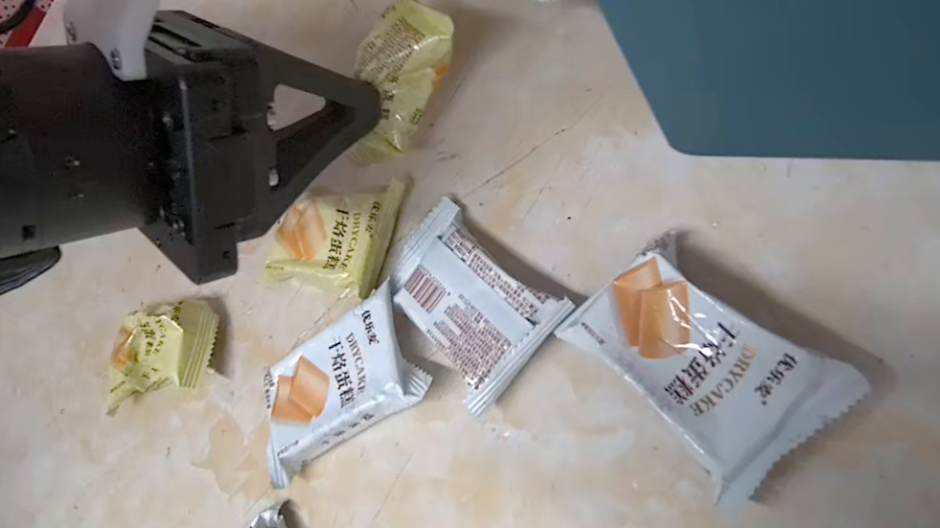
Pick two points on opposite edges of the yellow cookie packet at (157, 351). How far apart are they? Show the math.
Physical span ≈ 6.0 cm
Edges: (110, 366), (216, 333)
Apparent span = √((216 - 110)² + (366 - 333)²) = 111 px
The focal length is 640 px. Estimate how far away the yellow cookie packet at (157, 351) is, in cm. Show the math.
Distance = focal length · physical span / apparent span = 640 · 6.0 / 111 = 34.6 cm
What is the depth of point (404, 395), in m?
0.258
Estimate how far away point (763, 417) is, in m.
0.196
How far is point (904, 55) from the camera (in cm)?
12.0
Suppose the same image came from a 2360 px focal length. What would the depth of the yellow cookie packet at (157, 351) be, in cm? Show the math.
Distance = focal length · physical span / apparent span = 2360 · 6.0 / 111 = 127.6 cm
